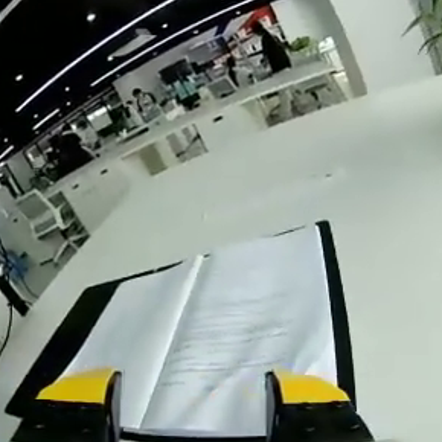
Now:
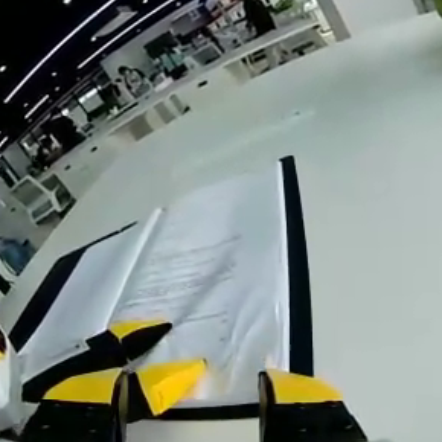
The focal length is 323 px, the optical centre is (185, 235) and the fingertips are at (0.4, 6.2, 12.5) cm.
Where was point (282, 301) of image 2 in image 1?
[329, 354]
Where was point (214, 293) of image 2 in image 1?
[270, 342]
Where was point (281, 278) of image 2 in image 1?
[327, 334]
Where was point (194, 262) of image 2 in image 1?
[247, 312]
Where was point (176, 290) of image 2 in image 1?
[231, 336]
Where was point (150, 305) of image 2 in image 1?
[207, 347]
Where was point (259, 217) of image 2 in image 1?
[304, 277]
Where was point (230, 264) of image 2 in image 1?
[282, 318]
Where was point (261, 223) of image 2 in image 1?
[306, 283]
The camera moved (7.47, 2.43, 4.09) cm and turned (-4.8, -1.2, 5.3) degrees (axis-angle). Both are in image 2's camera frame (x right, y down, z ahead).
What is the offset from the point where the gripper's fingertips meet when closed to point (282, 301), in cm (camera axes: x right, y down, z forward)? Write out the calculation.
In image 1: (329, 354)
Lens distortion: too large to triangulate
Depth: about 21.3 cm
Right of the camera: about 6.8 cm
Down from the camera: about 4.5 cm
From the fingertips = (right, down, depth) - fingertips = (6.8, 4.5, 21.3) - (0.4, 6.2, 12.5) = (6.4, -1.7, 8.8) cm
Between the fingers? no
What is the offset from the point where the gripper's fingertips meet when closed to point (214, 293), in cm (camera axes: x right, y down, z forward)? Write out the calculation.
In image 1: (270, 342)
Lens distortion: too large to triangulate
Depth: about 25.9 cm
Right of the camera = (x - centre x) * depth / focal length = (214 - 185) * 25.9 / 323 = 2.3 cm
Down from the camera = (y - centre y) * depth / focal length = (293 - 235) * 25.9 / 323 = 4.7 cm
From the fingertips = (right, down, depth) - fingertips = (2.3, 4.7, 25.9) - (0.4, 6.2, 12.5) = (1.9, -1.5, 13.4) cm
Between the fingers? no
